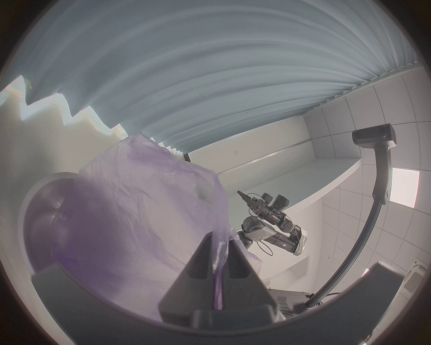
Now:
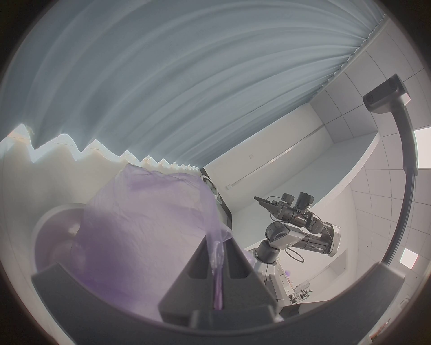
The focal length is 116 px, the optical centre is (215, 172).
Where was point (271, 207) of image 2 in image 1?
[251, 202]
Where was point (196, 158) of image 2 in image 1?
[183, 143]
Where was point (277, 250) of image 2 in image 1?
[251, 241]
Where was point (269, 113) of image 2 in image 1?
[264, 116]
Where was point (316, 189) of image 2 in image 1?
[291, 195]
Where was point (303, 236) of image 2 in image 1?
[274, 232]
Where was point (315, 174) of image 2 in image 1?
[292, 181]
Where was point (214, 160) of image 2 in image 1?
[200, 148]
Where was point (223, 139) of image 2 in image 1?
[214, 130]
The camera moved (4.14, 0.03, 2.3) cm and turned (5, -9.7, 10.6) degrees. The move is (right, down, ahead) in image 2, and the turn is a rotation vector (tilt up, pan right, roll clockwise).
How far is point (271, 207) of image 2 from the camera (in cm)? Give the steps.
Match in image 1: (251, 202)
Lens distortion: too large to triangulate
Depth by eye ≈ 36.6 cm
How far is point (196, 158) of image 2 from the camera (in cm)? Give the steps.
Match in image 1: (183, 143)
Lens distortion: small
Without the rotation = (183, 143) rotated by (-5, 9.7, -10.6) degrees = (200, 159)
Shift in x = 200 - 196 = 4 px, too small to triangulate
Depth by eye ≈ 141.7 cm
